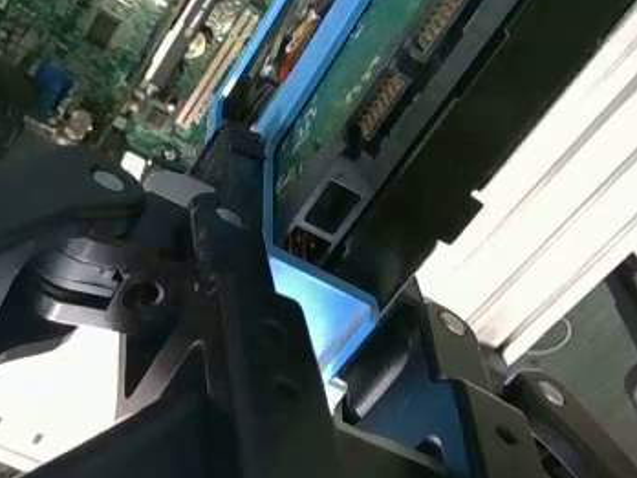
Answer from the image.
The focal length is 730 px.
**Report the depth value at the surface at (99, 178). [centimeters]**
About 10.7 cm

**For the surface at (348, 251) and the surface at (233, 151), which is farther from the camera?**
The surface at (233, 151)

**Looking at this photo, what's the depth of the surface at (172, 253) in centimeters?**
About 11.6 cm

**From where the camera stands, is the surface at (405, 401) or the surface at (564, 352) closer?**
The surface at (405, 401)

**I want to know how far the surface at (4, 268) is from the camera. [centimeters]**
About 9.0 cm

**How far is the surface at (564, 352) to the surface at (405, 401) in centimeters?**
About 172.4 cm

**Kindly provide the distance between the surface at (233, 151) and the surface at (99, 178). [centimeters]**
About 4.5 cm

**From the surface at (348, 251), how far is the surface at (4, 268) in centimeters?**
About 5.9 cm

